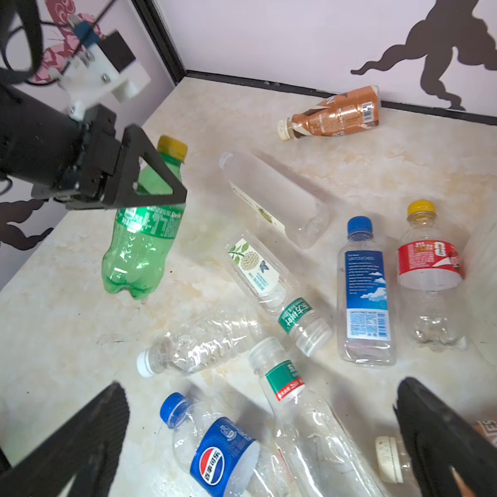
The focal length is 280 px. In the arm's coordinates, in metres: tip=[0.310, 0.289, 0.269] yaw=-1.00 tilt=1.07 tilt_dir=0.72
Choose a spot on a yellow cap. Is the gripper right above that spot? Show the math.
Yellow cap: at (171, 147)
Where the gripper would land: (319, 418)
Offset right in the image ≈ -0.107 m
Offset up in the image ≈ 0.218 m
Image right, in the arm's axes = (cos(yaw), sin(yaw)) = (cos(-1.00), sin(-1.00)) = (0.540, -0.841)
Image up, in the arm's axes = (-sin(yaw), cos(yaw)) = (0.841, 0.540)
Move = offset right * image right + offset up * image up = -0.107 * (0.540, -0.841) + 0.218 * (0.841, 0.540) = (0.126, 0.208) m
Target = tip + move = (0.310, 0.289) + (0.126, 0.208) = (0.436, 0.497) m
Length of the move = sqrt(0.126^2 + 0.208^2) = 0.243 m
Lined up (within 0.02 m)? 0.243 >= 0.02, so no
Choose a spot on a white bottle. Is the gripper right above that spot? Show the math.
White bottle: at (295, 225)
Where the gripper would land: (319, 418)
Offset right in the image ≈ -0.002 m
Offset up in the image ≈ 0.201 m
Image right, in the arm's axes = (cos(yaw), sin(yaw)) = (cos(-1.00), sin(-1.00)) = (0.540, -0.841)
Image up, in the arm's axes = (-sin(yaw), cos(yaw)) = (0.841, 0.540)
Move = offset right * image right + offset up * image up = -0.002 * (0.540, -0.841) + 0.201 * (0.841, 0.540) = (0.168, 0.110) m
Target = tip + move = (0.310, 0.289) + (0.168, 0.110) = (0.478, 0.399) m
Length of the move = sqrt(0.168^2 + 0.110^2) = 0.201 m
Lined up (within 0.02 m)? 0.201 >= 0.02, so no
